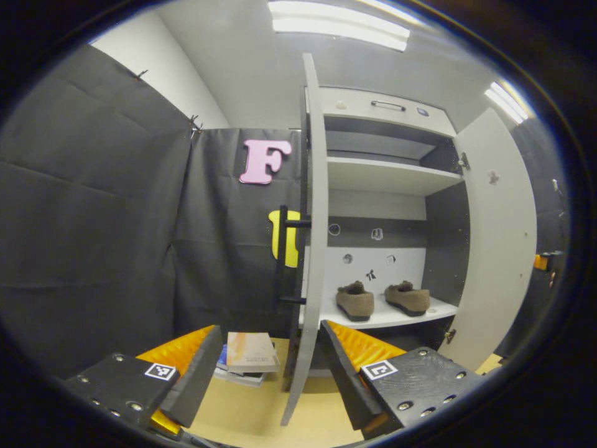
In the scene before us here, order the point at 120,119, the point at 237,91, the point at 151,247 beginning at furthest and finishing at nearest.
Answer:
the point at 237,91, the point at 151,247, the point at 120,119

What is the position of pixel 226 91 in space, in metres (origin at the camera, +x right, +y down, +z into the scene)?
(-0.930, -2.205, 2.127)

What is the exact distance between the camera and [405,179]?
592 millimetres

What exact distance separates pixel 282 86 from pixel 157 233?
8.583 feet

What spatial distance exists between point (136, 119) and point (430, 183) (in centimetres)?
130.4

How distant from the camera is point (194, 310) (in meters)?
0.919

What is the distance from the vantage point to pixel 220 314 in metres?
0.948

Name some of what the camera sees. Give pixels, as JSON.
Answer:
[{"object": "wooden floor", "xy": [246, 414]}]

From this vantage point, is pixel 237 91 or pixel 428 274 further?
pixel 237 91

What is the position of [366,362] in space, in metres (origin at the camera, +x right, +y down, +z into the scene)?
(0.044, 0.088, 0.083)

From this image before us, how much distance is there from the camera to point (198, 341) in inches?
4.13

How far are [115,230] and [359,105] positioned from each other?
3.496 feet

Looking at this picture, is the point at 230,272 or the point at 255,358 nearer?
the point at 255,358

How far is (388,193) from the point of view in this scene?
2.445 feet

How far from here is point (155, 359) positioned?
0.065 meters

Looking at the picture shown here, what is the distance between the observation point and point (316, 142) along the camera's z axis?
20.6cm

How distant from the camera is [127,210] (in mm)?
628

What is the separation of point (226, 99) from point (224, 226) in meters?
2.586
